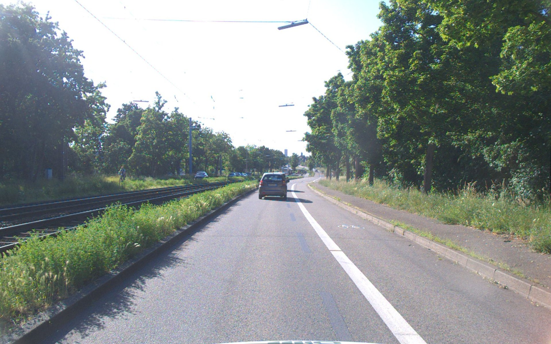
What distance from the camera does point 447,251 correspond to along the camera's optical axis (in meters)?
9.20

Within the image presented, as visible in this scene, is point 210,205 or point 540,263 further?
point 210,205

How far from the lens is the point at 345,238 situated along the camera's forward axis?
10.9m

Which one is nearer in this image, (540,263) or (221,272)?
(221,272)

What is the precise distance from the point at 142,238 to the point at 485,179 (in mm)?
20617

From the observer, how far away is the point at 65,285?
5150 mm

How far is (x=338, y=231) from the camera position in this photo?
12.2 m

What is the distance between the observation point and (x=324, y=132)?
1695 inches

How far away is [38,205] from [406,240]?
13.9 meters

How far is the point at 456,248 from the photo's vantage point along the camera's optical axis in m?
9.01

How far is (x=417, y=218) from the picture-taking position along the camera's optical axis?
1512 cm

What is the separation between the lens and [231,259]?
317 inches

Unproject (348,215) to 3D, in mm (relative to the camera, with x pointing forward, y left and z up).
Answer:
(17672, -2626, -1686)

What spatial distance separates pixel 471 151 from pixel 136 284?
21655 millimetres

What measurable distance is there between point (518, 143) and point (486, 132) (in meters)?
2.36

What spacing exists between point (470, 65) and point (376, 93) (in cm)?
387

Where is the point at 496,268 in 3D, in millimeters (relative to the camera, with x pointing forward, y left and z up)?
(7298, -3400, -1493)

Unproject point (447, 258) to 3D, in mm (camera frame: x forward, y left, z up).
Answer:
(8812, -3178, -1620)

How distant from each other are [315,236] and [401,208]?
9.05 m

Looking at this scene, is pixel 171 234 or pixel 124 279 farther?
pixel 171 234

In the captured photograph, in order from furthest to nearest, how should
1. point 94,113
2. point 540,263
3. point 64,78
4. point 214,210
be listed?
point 94,113, point 64,78, point 214,210, point 540,263

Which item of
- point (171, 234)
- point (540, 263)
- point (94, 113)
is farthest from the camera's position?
point (94, 113)

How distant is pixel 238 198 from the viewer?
83.6 ft
